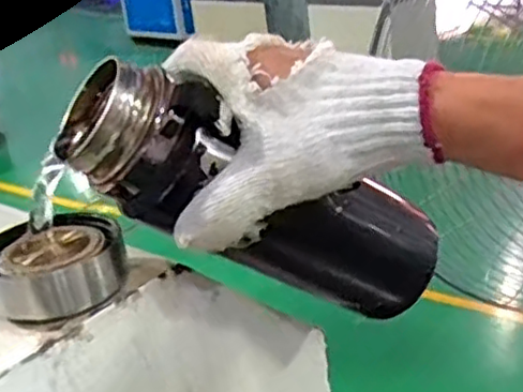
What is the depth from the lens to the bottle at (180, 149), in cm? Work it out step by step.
Edge pixels: (66, 110), (436, 265)
Real size across the view ≈ 23.4 cm
Size in pixels = √((436 − 66)² + (265 − 110)²) = 401 px
Focal length ≈ 710 px
Distance = focal length × real size ÷ size in pixels = 710 × 23.4 ÷ 401 = 41.4 cm
